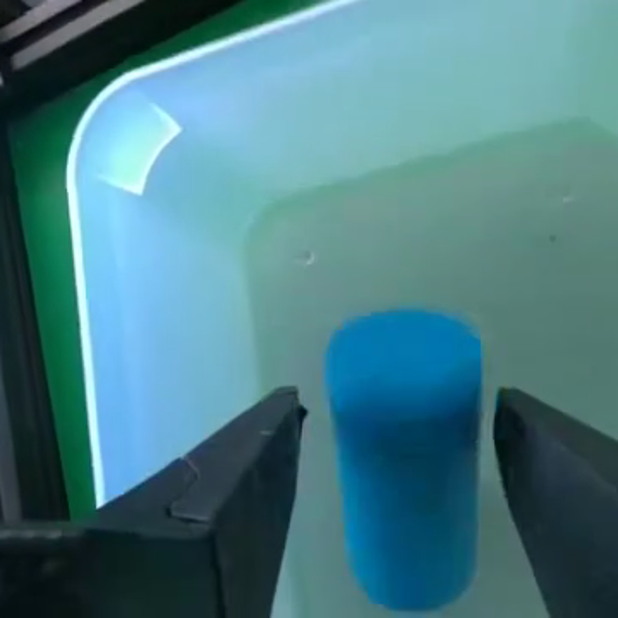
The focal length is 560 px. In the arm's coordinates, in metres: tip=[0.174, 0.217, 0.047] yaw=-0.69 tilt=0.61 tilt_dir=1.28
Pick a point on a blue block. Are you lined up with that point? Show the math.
Blue block: at (402, 363)
Where the gripper would land if lowered straight down: (399, 411)
Gap right in the picture ≈ 0.002 m
Gap up in the picture ≈ 0.008 m
Picture right, in the arm's axes = (cos(yaw), sin(yaw)) = (cos(-0.69), sin(-0.69)) = (0.771, -0.637)
Picture up, in the arm's axes = (-sin(yaw), cos(yaw)) = (0.637, 0.771)
Move = gap right × picture right + gap up × picture up = 0.002 × (0.771, -0.637) + 0.008 × (0.637, 0.771) = (0.007, 0.005) m
New position = tip + move = (0.174, 0.217) + (0.007, 0.005) = (0.181, 0.222) m
Length of the move = √(0.007² + 0.005²) = 0.009 m
Lined up (within 0.02 m)? 0.009 < 0.02, so yes
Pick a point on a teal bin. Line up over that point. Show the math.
Teal bin: at (539, 169)
Where the gripper would land if lowered straight down: (399, 411)
Gap right in the picture ≈ 0.033 m
Gap up in the picture ≈ 0.066 m
Picture right, in the arm's axes = (cos(yaw), sin(yaw)) = (cos(-0.69), sin(-0.69)) = (0.771, -0.637)
Picture up, in the arm's axes = (-sin(yaw), cos(yaw)) = (0.637, 0.771)
Move = gap right × picture right + gap up × picture up = 0.033 × (0.771, -0.637) + 0.066 × (0.637, 0.771) = (0.067, 0.030) m
New position = tip + move = (0.174, 0.217) + (0.067, 0.030) = (0.241, 0.247) m
Length of the move = √(0.067² + 0.030²) = 0.073 m
Lined up before the move (within 0.02 m)? 0.073 ≥ 0.02, so no
